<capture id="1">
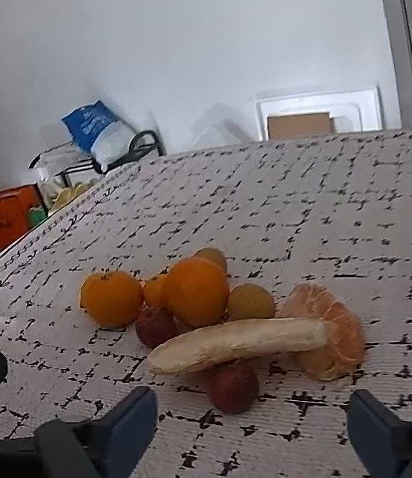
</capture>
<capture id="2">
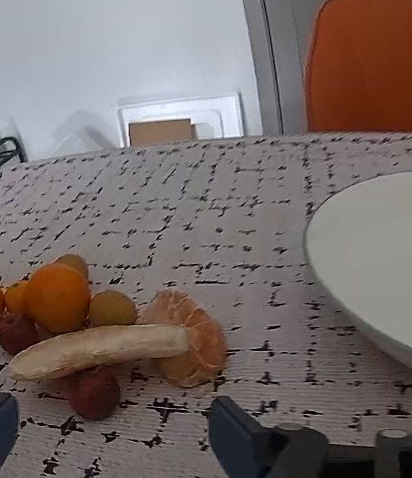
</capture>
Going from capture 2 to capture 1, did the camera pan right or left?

Left.

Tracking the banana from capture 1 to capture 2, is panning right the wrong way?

Yes.

